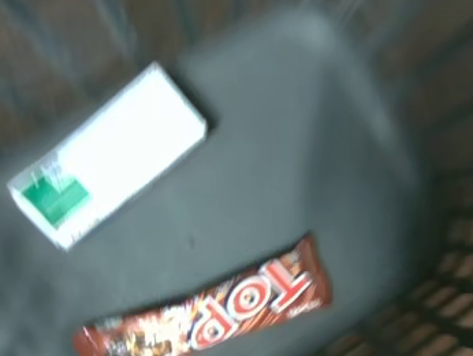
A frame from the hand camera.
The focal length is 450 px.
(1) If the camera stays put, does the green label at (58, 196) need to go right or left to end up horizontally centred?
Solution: right
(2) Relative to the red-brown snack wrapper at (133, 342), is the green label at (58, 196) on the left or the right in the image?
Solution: left
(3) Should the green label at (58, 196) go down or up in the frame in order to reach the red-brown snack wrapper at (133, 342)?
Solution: down
